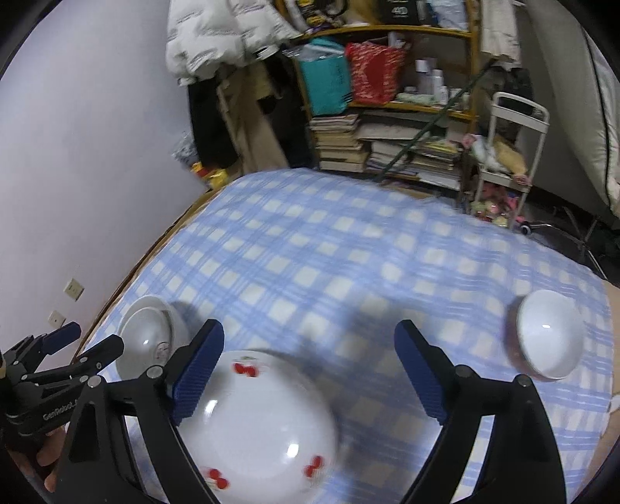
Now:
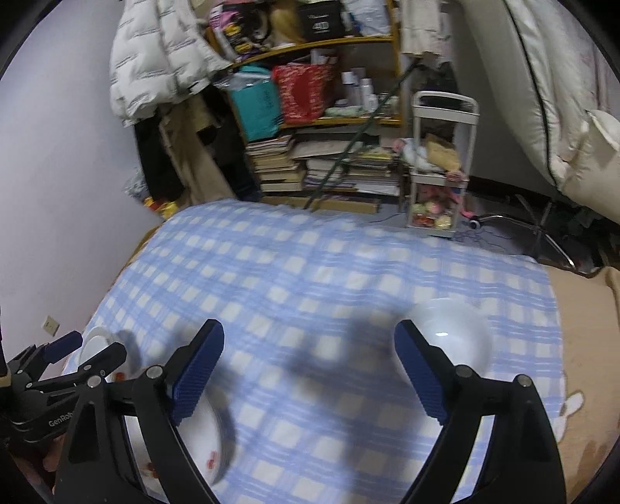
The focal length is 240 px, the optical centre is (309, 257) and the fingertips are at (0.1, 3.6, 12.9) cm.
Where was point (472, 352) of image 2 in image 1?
[562, 346]
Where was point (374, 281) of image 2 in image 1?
[483, 268]
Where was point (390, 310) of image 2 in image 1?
[500, 298]
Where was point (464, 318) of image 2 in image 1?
[564, 314]
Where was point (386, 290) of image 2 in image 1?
[495, 278]
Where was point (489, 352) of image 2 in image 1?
[580, 348]
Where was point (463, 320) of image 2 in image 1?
[563, 315]
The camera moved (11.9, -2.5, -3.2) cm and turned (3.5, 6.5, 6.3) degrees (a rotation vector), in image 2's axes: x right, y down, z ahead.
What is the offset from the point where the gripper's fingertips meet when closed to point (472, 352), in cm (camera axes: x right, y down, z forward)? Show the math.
Same point in image 1: (562, 346)
Lens distortion: too large to triangulate
Estimated depth ≈ 21.7 cm
Right of the camera ≈ 19.1 cm
Down from the camera ≈ 11.2 cm
Offset = (right, down, depth) - fingertips = (19.1, 11.2, 21.7) - (0.1, 3.6, 12.9) = (19.0, 7.6, 8.8) cm
Between the fingers? no
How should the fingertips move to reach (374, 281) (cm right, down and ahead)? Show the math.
Same point in image 1: (483, 268)
Lens distortion: too large to triangulate
Estimated depth ≈ 32.2 cm
Right of the camera ≈ 9.0 cm
Down from the camera ≈ 3.3 cm
Offset = (right, down, depth) - fingertips = (9.0, 3.3, 32.2) - (0.1, 3.6, 12.9) = (8.9, -0.3, 19.3) cm
Between the fingers? no
